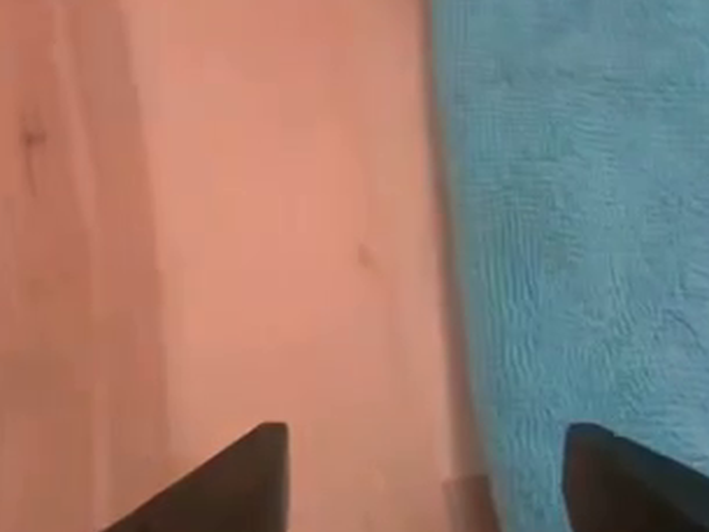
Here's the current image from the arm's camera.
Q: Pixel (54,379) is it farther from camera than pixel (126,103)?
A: Nope
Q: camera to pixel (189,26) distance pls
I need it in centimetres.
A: Roughly 18.8 centimetres
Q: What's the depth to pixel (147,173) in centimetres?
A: Roughly 17.3 centimetres
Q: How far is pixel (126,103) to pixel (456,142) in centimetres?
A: Roughly 7.7 centimetres
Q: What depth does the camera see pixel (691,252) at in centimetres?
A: Roughly 17.4 centimetres
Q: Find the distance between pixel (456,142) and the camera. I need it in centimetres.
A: Roughly 18.0 centimetres
